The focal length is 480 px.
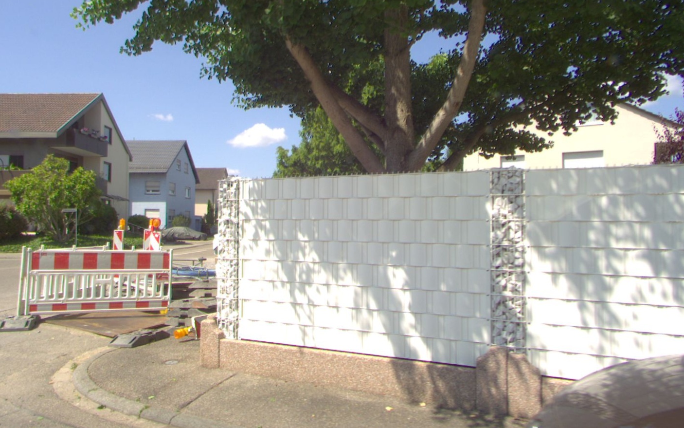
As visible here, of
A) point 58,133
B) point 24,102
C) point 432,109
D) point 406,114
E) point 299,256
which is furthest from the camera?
point 24,102

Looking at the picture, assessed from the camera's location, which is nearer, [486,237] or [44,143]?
[486,237]

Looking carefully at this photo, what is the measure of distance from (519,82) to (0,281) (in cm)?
1137

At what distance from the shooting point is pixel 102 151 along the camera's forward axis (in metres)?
33.5

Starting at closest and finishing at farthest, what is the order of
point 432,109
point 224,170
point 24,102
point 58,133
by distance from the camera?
point 432,109 < point 58,133 < point 24,102 < point 224,170

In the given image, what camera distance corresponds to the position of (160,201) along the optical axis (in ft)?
160

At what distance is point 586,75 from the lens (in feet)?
19.1

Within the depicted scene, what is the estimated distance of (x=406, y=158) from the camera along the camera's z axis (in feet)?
18.9

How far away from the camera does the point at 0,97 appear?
3343 cm

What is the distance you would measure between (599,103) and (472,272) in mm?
3083

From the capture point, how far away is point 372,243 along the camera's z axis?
4.51 metres

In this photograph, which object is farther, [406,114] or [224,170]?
[224,170]

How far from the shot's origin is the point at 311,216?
4741 millimetres

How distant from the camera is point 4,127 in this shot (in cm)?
2876

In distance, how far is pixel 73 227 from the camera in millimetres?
28836

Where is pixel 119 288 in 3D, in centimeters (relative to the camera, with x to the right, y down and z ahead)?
(-466, 149, 975)

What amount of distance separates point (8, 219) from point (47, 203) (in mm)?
2244

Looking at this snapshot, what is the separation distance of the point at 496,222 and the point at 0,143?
3530 centimetres

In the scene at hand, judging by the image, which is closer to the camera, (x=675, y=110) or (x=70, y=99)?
(x=675, y=110)

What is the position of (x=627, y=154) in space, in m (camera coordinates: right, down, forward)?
(15.21, -3.06, 26.59)

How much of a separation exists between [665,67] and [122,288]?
9703mm

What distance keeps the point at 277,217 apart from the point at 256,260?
1.59ft

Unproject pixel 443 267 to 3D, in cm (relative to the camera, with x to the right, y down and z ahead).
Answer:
(88, 45, 428)
